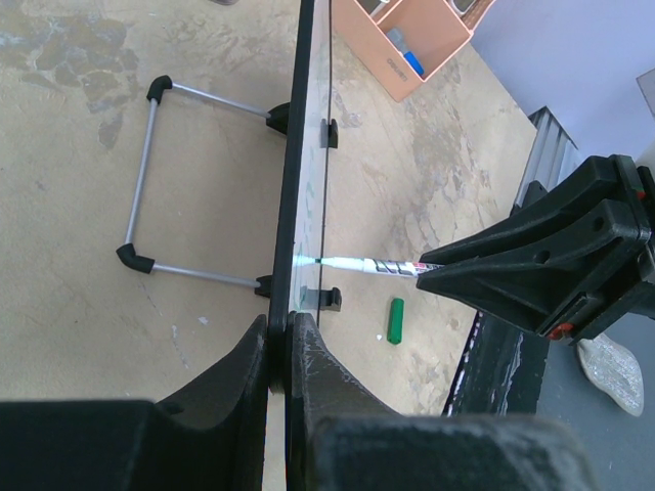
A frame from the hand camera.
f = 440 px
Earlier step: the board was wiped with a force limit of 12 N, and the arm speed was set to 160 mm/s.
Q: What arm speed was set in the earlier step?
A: The arm speed was set to 160 mm/s.
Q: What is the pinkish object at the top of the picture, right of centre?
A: An open organizer box with compartments
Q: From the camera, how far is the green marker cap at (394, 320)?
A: 40.8 cm.
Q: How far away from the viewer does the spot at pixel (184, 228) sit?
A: 32.1 cm.
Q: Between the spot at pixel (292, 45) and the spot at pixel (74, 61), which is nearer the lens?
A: The spot at pixel (74, 61).
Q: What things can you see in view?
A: Whiteboard on a stand, marker, green cap, pinkish organizer, black grippers, grey stone
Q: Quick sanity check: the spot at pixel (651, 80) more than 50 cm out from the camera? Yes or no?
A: No.
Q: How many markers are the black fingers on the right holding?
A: One
